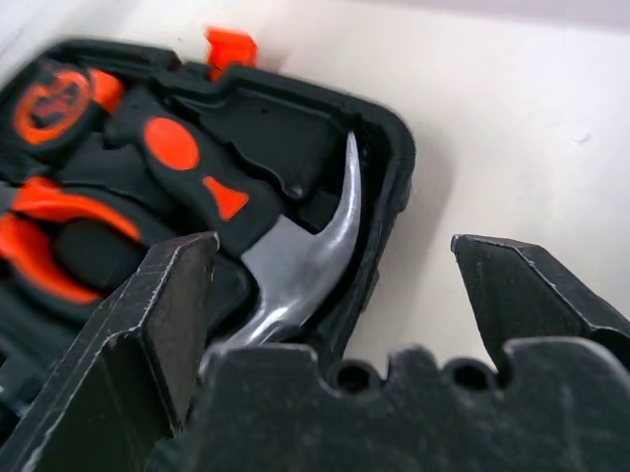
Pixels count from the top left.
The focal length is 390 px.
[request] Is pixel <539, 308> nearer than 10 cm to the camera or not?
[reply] Yes.
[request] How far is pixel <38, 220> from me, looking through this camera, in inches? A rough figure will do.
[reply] Approx. 7 in.
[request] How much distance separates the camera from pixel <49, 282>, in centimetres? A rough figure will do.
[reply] Approx. 16 cm.
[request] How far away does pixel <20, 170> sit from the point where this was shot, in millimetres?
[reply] Approx. 194 mm.
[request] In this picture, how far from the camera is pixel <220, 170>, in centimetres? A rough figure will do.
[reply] Approx. 16 cm.
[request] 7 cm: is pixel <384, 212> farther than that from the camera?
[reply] Yes.
